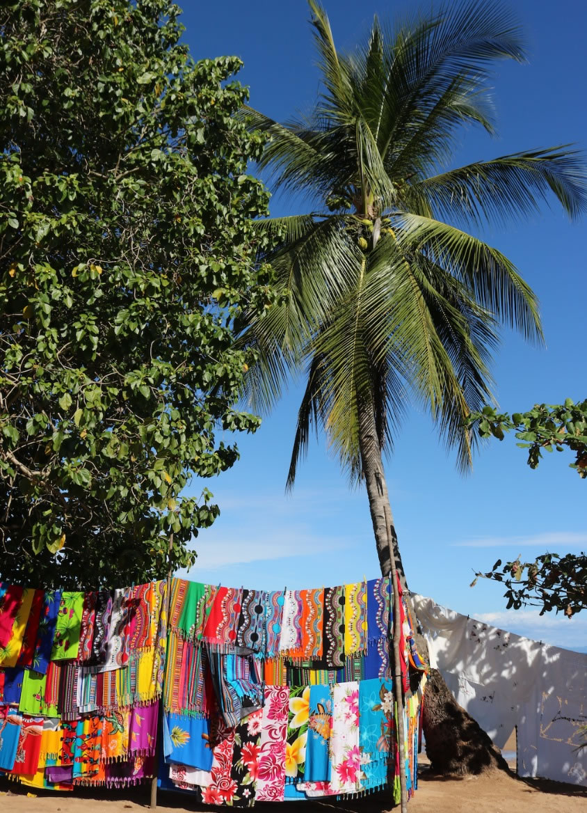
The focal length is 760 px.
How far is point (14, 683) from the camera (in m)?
7.727
